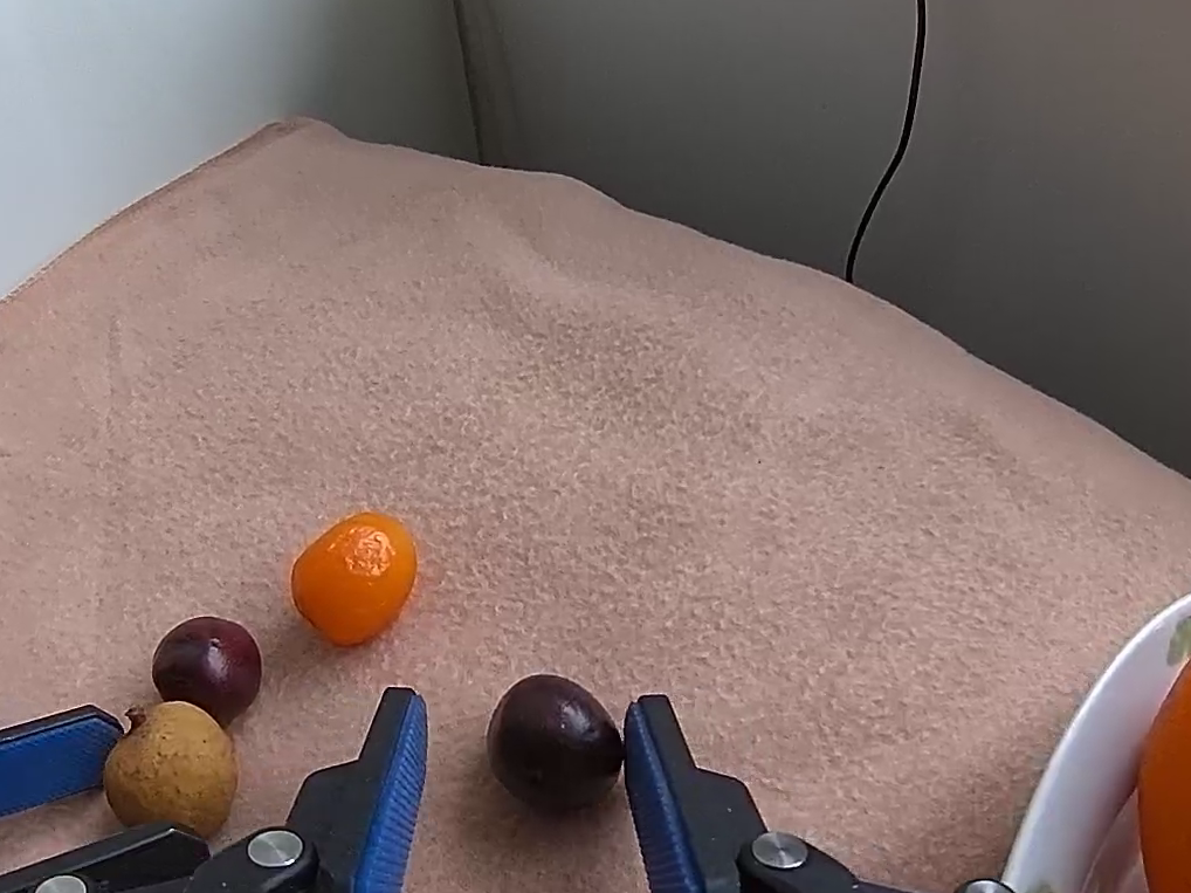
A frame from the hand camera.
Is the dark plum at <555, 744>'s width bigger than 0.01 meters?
Yes.

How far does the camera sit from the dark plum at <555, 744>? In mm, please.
The camera is 117 millimeters from the dark plum at <555, 744>.

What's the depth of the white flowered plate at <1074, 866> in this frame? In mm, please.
Its depth is about 85 millimeters.

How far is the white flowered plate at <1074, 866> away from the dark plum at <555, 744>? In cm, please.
It comes to 9.7 centimeters.

